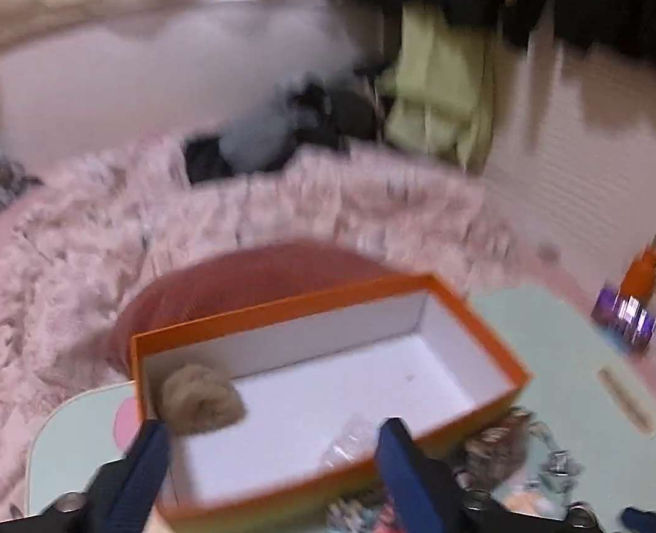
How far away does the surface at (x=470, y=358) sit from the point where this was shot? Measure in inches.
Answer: 11.0 in
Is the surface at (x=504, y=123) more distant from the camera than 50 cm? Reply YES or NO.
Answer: YES
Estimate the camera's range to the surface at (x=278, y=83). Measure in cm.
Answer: 119.5 cm
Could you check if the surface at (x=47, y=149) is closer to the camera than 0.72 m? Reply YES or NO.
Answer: NO
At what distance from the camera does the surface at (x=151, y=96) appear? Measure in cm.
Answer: 106.2 cm
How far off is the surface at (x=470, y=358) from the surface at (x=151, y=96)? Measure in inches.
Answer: 47.5 in
